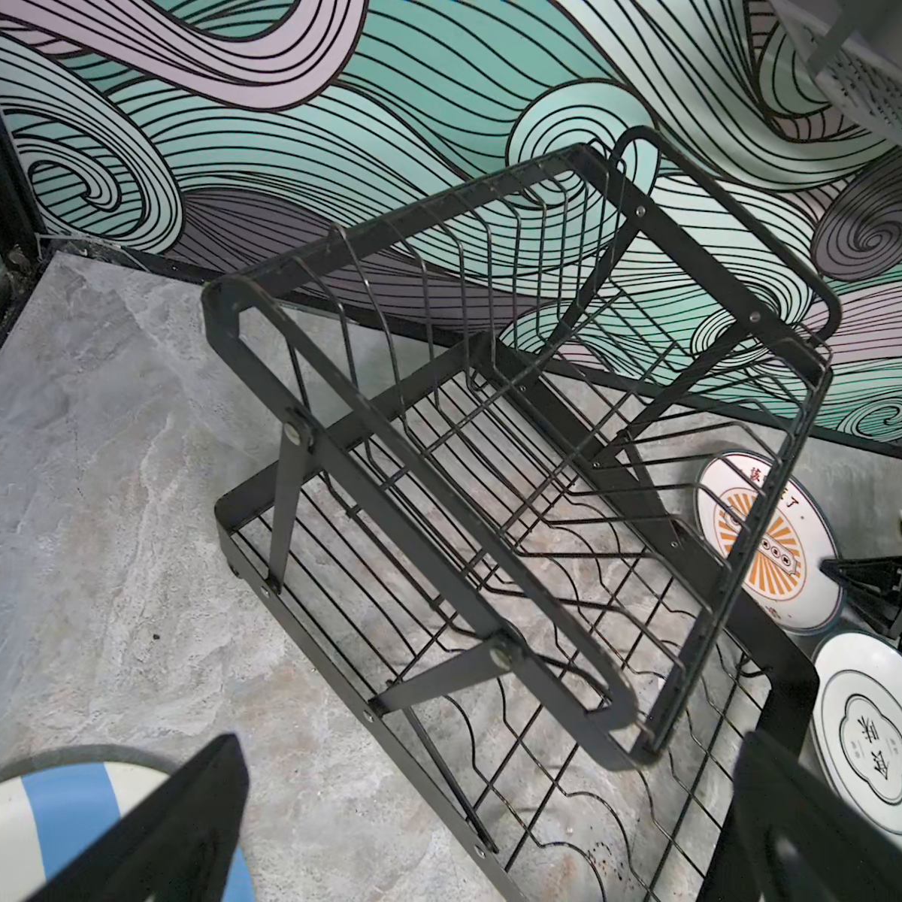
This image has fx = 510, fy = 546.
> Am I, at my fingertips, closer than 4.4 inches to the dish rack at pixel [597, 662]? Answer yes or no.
yes
